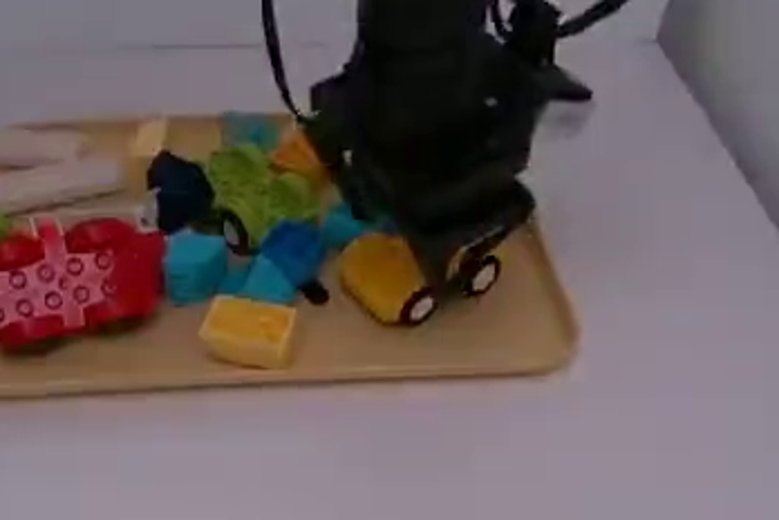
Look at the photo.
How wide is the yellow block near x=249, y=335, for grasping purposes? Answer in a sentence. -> The real-world width of the yellow block near x=249, y=335 is close to 5.1 cm.
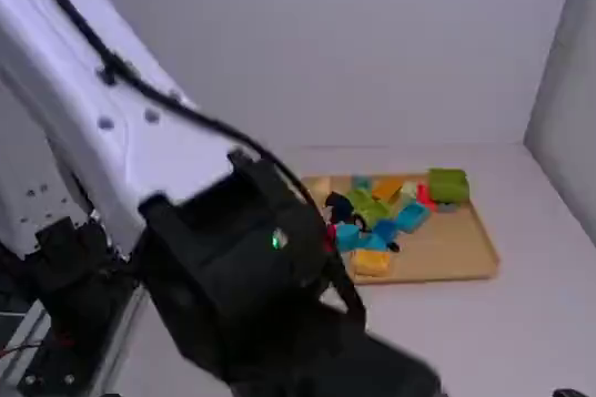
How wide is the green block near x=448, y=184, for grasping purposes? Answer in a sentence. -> The real-world width of the green block near x=448, y=184 is close to 6.5 cm.
